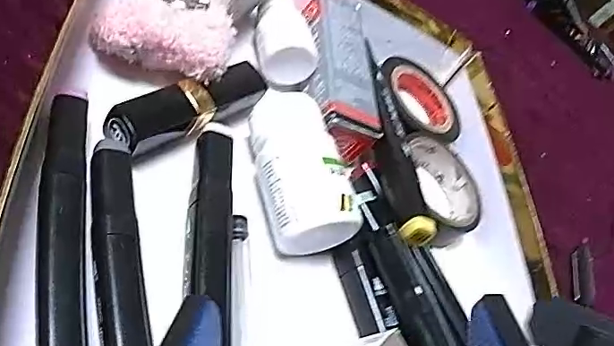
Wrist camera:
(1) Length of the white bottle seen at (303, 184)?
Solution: 64 mm
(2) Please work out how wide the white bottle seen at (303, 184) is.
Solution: 32 mm
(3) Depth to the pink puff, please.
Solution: 190 mm
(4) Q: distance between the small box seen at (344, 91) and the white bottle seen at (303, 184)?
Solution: 64 mm
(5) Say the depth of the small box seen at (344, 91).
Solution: 244 mm
